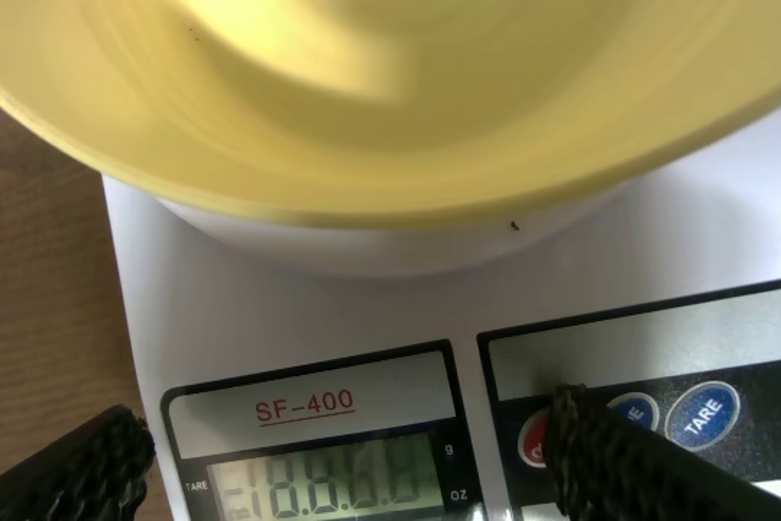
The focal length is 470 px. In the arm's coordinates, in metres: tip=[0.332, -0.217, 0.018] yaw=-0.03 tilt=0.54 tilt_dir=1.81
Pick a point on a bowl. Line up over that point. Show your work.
Bowl: at (310, 100)
Going straight down, the gripper lands at: (345, 420)
Error right in the image ≈ -0.005 m
Error up in the image ≈ 0.063 m
Image right, in the arm's axes = (cos(yaw), sin(yaw)) = (cos(-0.03), sin(-0.03)) = (1.000, -0.030)
Image up, in the arm's axes = (-sin(yaw), cos(yaw)) = (0.030, 1.000)
Move = error right × image right + error up × image up = -0.005 × (1.000, -0.030) + 0.063 × (0.030, 1.000) = (-0.003, 0.063) m
New position = tip + move = (0.332, -0.217) + (-0.003, 0.063) = (0.329, -0.154) m
Distance to move = √((-0.003)² + 0.063²) = 0.063 m
Lined up already (within 0.02 m)? 0.063 ≥ 0.02, so no
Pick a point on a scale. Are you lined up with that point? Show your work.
Scale: at (297, 326)
Going straight down, the gripper lands at: (345, 420)
Error right in the image ≈ -0.011 m
Error up in the image ≈ 0.021 m
Image right, in the arm's axes = (cos(yaw), sin(yaw)) = (cos(-0.03), sin(-0.03)) = (1.000, -0.030)
Image up, in the arm's axes = (-sin(yaw), cos(yaw)) = (0.030, 1.000)
Move = error right × image right + error up × image up = -0.011 × (1.000, -0.030) + 0.021 × (0.030, 1.000) = (-0.010, 0.021) m
New position = tip + move = (0.332, -0.217) + (-0.010, 0.021) = (0.322, -0.196) m
Distance to move = √((-0.010)² + 0.021²) = 0.023 m
Lined up (within 0.02 m)? 0.023 ≥ 0.02, so no
